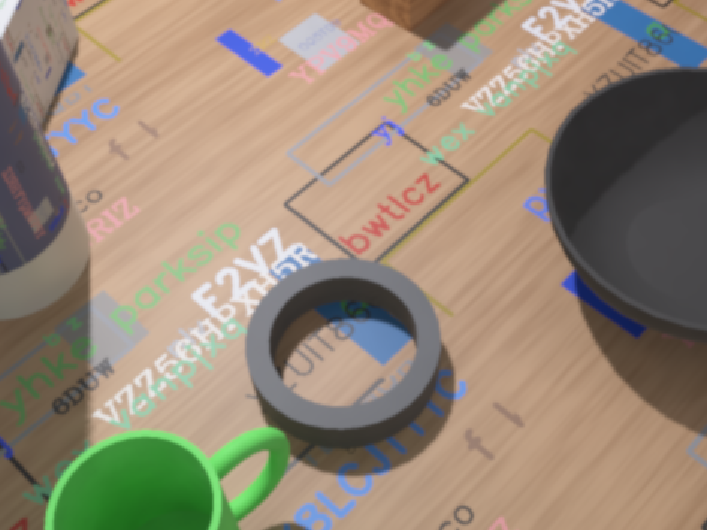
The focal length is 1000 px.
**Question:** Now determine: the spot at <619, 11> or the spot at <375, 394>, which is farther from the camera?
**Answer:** The spot at <619, 11>

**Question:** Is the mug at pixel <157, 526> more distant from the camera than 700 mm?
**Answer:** No

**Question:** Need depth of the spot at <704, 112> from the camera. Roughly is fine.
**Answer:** 569 mm

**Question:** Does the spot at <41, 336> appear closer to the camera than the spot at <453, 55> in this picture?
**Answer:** Yes

